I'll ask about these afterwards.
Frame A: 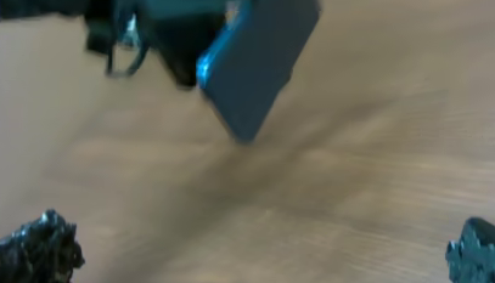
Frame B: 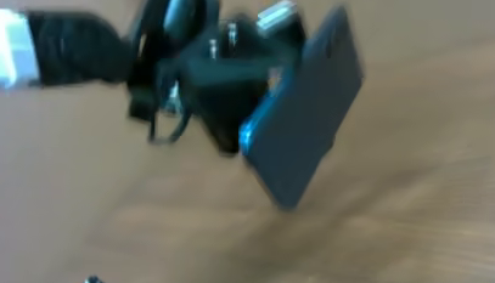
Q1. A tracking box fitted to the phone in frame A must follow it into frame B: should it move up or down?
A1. down

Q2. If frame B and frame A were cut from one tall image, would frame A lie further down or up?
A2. down

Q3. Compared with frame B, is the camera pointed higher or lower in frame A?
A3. lower

